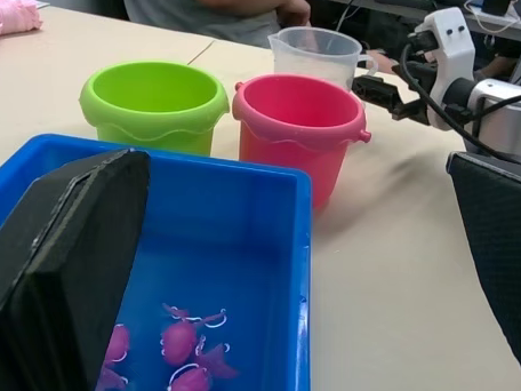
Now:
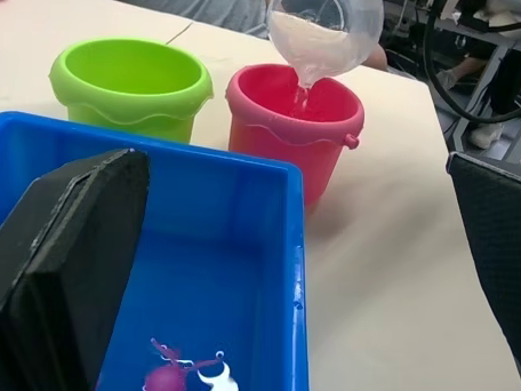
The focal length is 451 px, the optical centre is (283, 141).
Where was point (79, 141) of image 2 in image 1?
hidden
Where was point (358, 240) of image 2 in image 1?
[371, 241]
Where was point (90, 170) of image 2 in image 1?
on the gripper
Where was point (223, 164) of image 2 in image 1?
[235, 172]
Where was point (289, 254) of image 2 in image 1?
[296, 254]
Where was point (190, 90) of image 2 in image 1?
[206, 106]
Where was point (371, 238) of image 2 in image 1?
[385, 239]
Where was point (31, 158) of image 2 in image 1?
hidden
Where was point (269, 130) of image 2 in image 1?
[278, 140]
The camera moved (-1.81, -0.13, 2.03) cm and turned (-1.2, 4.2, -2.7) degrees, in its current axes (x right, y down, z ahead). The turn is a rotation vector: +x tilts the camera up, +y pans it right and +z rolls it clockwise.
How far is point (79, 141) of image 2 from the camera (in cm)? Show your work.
Same point in image 1: hidden, so can't triangulate
Depth ≈ 27.8 cm
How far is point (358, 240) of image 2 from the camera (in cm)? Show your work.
Same point in image 1: (371, 241)
Lens distortion: small
Corrected for the turn = (371, 241) rotated by (1.2, -4.2, 2.7) degrees = (332, 233)
Shift in x = 332 − 358 = -26 px
Pixels from centre = 332 − 283 = 49 px
Depth = (focal length × move right − pixels from centre × move ahead) ÷ shift = (451 × (-1.81) − 49 × 2.03) ÷ (-26) = (-816.31 − 99.47) ÷ (-26) = -915.78 ÷ (-26) = 35.2 cm
